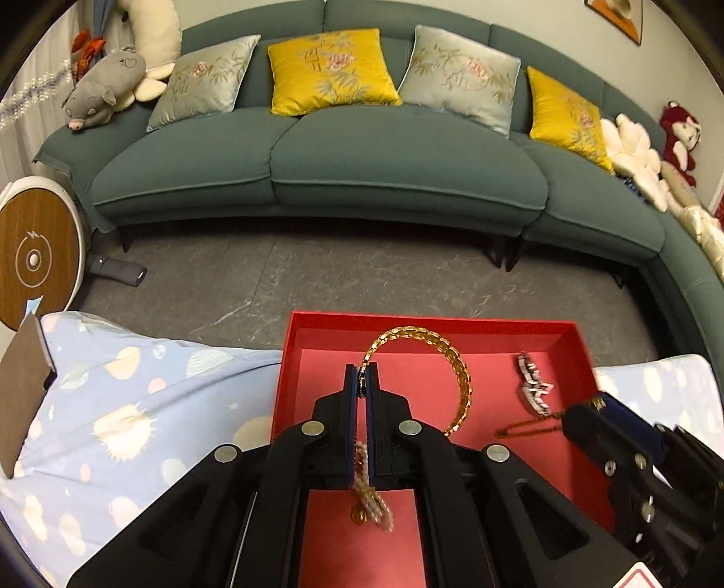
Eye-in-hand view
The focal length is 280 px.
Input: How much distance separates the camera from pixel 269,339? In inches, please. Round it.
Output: That's 26 in.
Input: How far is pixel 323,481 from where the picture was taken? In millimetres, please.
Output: It's roughly 66 mm from the lens.
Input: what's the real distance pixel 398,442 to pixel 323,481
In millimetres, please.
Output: 25 mm
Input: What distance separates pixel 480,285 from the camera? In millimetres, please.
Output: The depth is 808 mm.
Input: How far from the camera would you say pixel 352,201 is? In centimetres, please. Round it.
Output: I'd estimate 62 cm.
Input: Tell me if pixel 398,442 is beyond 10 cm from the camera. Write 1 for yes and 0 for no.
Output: 0
